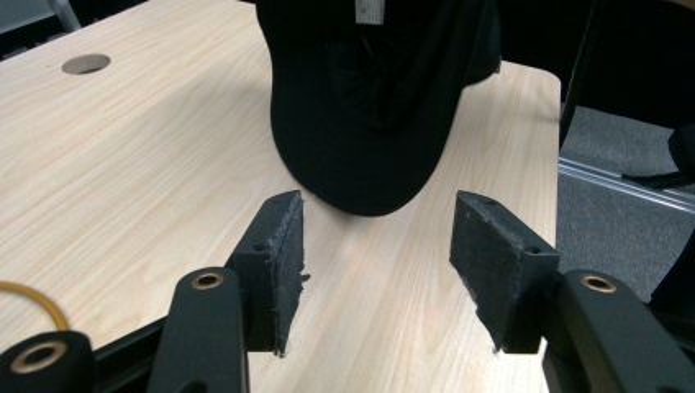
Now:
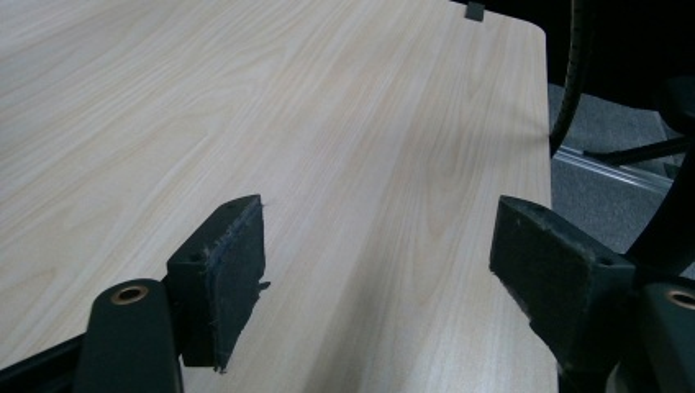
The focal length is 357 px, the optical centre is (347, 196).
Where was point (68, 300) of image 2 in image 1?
hidden
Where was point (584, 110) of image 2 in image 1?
[622, 131]
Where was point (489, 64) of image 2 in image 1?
[503, 118]
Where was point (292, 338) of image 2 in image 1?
[322, 378]
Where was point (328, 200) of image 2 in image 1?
[353, 256]
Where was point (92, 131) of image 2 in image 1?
[162, 196]
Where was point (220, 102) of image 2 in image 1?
[263, 165]
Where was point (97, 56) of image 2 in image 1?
[164, 126]
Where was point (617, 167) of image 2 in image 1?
[661, 192]
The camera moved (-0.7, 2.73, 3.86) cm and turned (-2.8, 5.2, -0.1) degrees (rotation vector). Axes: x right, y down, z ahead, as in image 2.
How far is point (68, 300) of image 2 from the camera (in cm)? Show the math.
Same point in image 1: hidden, so can't triangulate
Estimated depth ~ 15.9 cm
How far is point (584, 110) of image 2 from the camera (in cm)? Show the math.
Same point in image 1: (622, 131)
Lens distortion: small
With the camera's turn undone = (622, 131) rotated by (2.8, -5.2, 0.1) degrees = (576, 118)
Parallax in x = 576 - 584 = -8 px, too small to triangulate
Estimated depth ~ 162.0 cm
